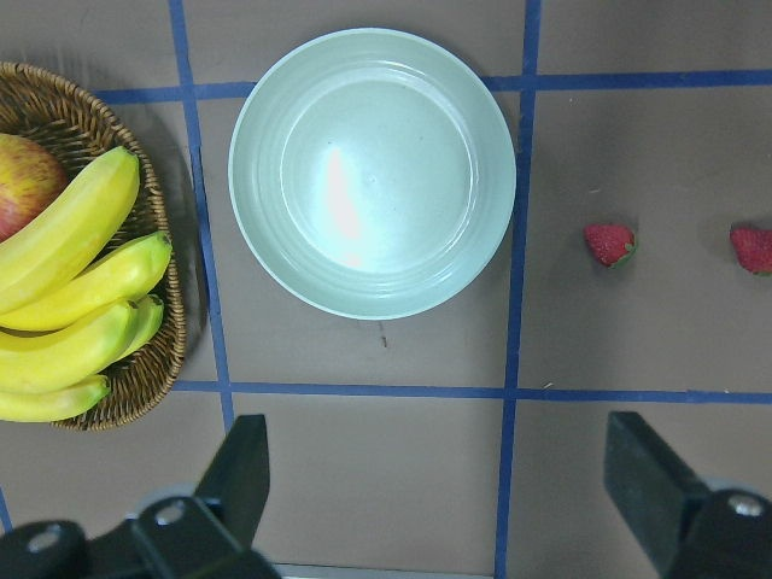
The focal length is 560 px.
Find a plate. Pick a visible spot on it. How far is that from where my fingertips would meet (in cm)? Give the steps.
Where the fingertips would meet: pixel (436, 424), depth ≈ 15.9 cm
Plate: pixel (370, 157), depth ≈ 40.1 cm
Forward = object depth - fingertip depth = 40.1 - 15.9 = 24.2 cm
Right of the fingertips ≈ -2.9 cm
Down from the fingertips ≈ -13.1 cm
Distance = √(forward² + right² + down²) = √(24.2² + (-2.9)² + (-13.1)²) = 27.7 cm
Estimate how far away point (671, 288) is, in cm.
42.0
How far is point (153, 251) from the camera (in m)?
0.383
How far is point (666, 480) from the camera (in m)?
0.110
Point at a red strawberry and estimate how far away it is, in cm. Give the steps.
Pixel: (609, 241)
Opposite edges: (610, 224), (610, 267)
Apparent size = 267 - 224 = 43 px
True size ≈ 2.9 cm
Depth = focal length × true size / apparent size = 560 × 2.9 / 43 = 37.8 cm
